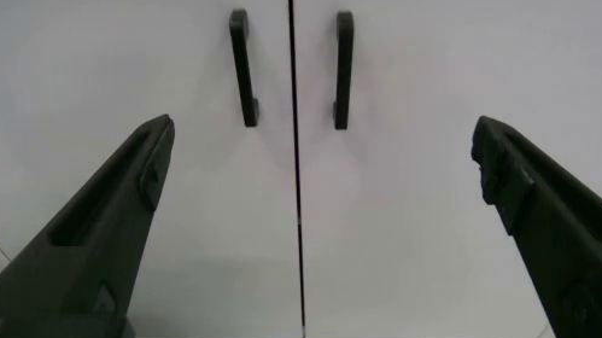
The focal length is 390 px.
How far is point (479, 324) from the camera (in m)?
0.541
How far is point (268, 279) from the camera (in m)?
0.502
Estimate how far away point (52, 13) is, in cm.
29.4
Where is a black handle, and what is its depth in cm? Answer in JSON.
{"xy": [240, 22], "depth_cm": 26.8}
